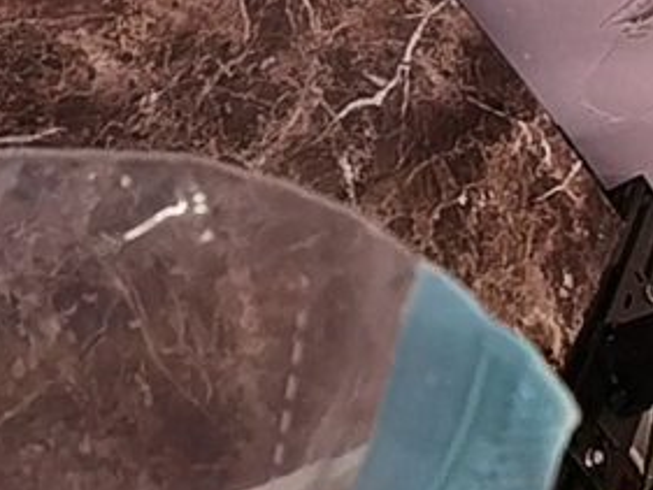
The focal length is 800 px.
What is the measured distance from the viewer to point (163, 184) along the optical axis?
367 millimetres

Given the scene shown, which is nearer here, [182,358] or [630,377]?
[182,358]

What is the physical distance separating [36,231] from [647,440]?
1.434 feet

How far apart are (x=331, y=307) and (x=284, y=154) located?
0.10 metres

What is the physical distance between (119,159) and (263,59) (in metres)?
0.13

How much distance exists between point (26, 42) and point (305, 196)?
0.523ft

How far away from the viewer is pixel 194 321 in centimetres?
34.9

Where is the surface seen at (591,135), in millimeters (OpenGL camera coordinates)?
(241, 102, -698)

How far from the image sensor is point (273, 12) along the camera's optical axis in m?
0.47

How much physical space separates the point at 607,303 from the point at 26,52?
1.427 ft

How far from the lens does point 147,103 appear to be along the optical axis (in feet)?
1.28

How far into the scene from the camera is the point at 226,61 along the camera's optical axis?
0.43 m

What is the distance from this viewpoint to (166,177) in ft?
1.21

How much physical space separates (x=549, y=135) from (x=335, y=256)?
29.5 centimetres

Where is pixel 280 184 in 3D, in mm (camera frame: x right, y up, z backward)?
(-23, 30, -401)

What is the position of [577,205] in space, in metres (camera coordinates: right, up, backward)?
(0.195, 0.033, -0.601)

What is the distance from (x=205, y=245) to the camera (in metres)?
0.36

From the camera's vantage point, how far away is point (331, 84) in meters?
0.48

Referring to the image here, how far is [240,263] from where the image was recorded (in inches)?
14.52
